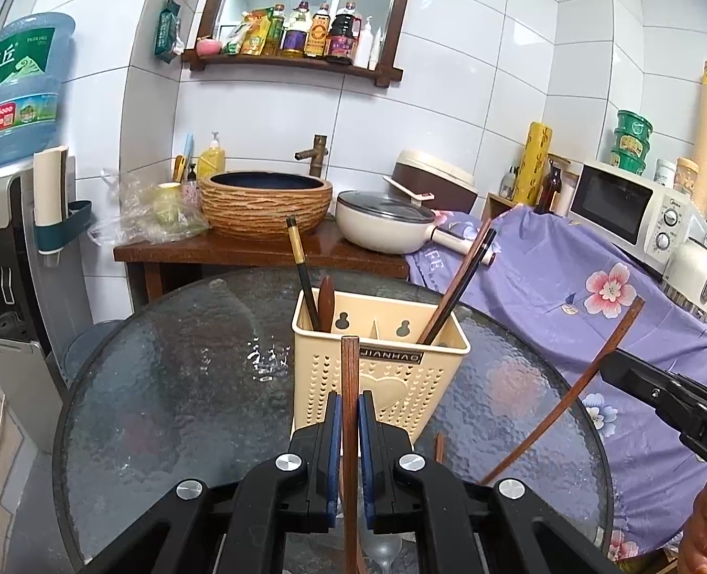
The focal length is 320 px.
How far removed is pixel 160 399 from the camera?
0.319m

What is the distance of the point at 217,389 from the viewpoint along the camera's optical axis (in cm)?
35.8

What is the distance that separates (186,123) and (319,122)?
489mm

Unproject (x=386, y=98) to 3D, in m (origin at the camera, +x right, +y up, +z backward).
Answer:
(0.122, 0.703, -1.047)

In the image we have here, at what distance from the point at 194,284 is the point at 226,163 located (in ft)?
2.211

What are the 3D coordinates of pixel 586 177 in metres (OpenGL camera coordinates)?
(0.799, 0.401, -0.852)

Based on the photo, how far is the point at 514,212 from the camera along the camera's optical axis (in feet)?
3.535

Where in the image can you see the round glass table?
(169, 364)

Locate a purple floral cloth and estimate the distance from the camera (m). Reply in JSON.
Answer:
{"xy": [563, 290], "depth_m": 0.788}

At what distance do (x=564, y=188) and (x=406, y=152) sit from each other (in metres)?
0.597

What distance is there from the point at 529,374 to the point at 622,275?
0.477m

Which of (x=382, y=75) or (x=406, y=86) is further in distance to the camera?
(x=406, y=86)

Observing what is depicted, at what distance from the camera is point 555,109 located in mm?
1051

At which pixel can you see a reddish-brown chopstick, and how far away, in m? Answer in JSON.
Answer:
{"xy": [350, 385], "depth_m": 0.118}

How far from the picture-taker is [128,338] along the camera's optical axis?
0.398 meters

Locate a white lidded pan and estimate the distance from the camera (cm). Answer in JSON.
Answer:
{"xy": [387, 222], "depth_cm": 79.9}

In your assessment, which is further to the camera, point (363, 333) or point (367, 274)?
point (367, 274)

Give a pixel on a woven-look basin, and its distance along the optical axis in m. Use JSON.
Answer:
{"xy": [266, 204], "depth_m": 0.739}

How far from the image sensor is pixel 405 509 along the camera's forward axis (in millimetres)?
61

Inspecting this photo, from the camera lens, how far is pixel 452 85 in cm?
104.6

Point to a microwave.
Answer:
(625, 209)

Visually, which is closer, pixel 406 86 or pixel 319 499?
pixel 319 499

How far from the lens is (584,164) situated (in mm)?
859
